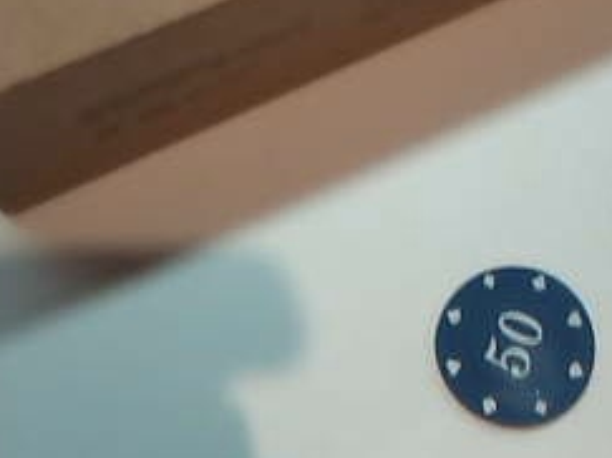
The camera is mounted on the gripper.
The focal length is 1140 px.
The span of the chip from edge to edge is 3.9 cm.
